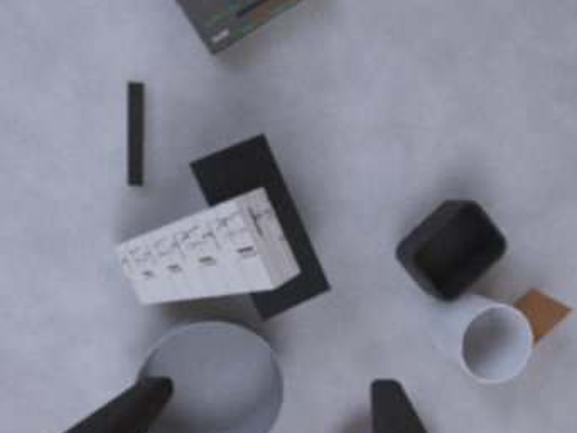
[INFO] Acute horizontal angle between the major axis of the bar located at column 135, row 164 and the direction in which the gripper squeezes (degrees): 87
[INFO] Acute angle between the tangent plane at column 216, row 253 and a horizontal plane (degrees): 58
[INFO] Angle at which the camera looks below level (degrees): 83
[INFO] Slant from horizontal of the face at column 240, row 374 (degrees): 0
